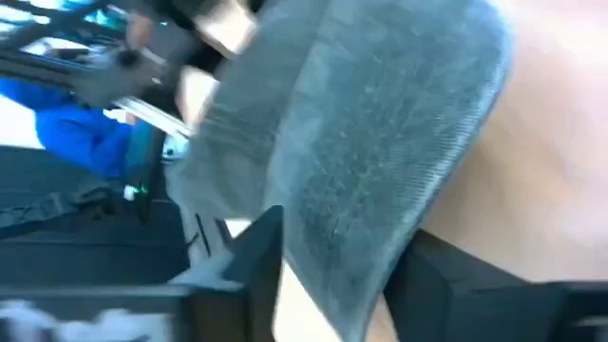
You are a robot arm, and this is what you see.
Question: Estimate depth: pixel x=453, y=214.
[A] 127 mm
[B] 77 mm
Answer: [A] 127 mm

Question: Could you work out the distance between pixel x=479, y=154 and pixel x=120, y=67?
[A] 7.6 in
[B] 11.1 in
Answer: [A] 7.6 in

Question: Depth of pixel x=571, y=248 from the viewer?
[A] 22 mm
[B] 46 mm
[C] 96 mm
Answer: [C] 96 mm

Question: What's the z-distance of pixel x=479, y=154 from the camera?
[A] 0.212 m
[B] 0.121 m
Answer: [B] 0.121 m

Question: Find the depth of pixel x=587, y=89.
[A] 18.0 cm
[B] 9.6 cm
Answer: [B] 9.6 cm

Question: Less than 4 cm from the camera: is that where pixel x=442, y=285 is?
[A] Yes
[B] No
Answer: [B] No

